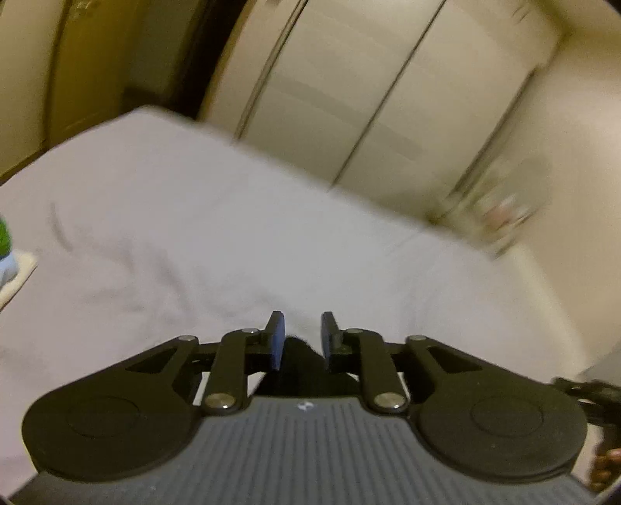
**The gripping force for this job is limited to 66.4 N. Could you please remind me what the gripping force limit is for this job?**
66.4 N

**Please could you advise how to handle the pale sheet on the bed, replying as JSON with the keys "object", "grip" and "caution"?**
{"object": "pale bed sheet", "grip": "pinch a small fold gently between the fingertips", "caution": "lift slowly so that the fabric does not snag or drag other items"}

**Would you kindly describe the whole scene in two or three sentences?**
The view shows a bedroom with a large bed covered by a pale sheet, and a cream wardrobe with sliding panels behind it. A doorway is at the upper left, and a blurry clear bag-like item sits near the far right corner of the bed. The black and grey gripper fills the bottom of the view, and a green and light blue item is partly visible at the left edge.

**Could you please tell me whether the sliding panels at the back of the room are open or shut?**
They look shut.

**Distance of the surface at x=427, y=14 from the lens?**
Approximately 129.2 cm.

